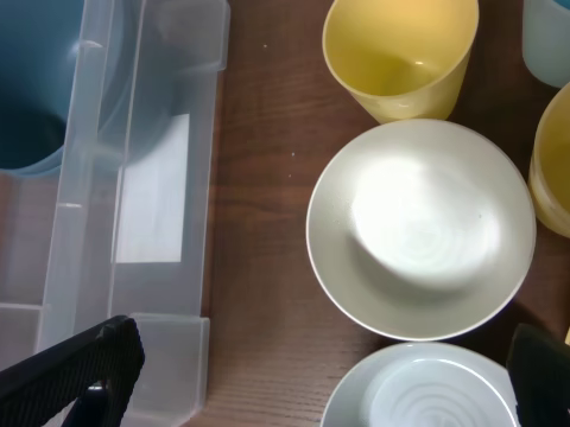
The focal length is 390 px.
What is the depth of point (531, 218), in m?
0.183
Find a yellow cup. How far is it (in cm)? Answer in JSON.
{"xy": [398, 42], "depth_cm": 24.5}
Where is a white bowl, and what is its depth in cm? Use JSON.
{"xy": [422, 229], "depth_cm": 24.6}
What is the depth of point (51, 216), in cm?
36.1
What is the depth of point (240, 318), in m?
0.282
